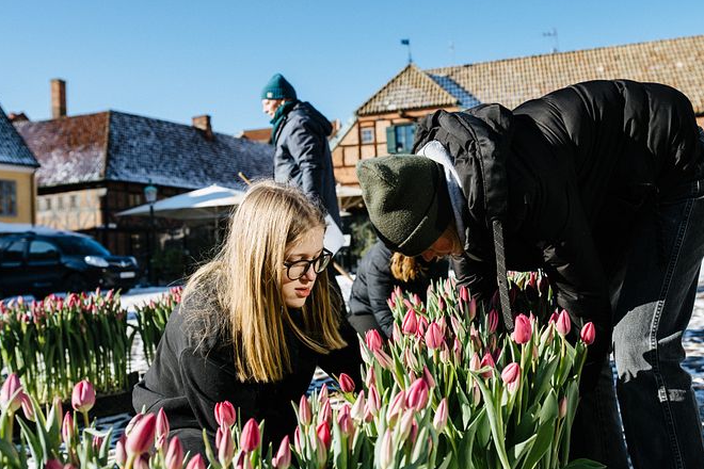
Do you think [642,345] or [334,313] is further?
[334,313]

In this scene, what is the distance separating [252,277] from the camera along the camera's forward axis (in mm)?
1897

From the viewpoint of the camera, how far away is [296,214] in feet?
6.33

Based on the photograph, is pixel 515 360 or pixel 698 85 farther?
pixel 698 85

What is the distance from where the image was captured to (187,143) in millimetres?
31298

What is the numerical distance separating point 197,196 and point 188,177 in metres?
14.5

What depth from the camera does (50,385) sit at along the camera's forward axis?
12.3ft

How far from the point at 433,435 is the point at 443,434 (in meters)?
0.17

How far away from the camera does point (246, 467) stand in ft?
3.28

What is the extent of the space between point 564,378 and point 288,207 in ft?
2.95

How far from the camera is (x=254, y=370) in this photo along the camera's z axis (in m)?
1.92

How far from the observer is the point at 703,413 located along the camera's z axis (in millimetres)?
3298

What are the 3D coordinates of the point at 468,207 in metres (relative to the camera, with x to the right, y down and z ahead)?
(0.31, -0.07, 1.75)

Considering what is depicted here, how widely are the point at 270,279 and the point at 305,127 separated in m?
2.47

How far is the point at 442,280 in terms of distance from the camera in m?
3.42

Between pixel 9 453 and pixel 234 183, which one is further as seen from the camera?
pixel 234 183

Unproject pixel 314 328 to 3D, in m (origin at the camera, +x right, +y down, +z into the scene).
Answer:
(-0.13, 0.32, 2.23)

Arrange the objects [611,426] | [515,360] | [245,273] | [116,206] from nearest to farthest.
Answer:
[515,360]
[245,273]
[611,426]
[116,206]

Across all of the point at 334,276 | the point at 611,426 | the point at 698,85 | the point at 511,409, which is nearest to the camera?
the point at 511,409

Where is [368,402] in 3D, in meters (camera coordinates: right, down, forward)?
(0.03, 0.32, 1.25)

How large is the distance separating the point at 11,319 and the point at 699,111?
22.8 metres

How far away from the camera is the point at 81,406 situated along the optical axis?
1262mm

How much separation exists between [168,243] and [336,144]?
7.01 metres
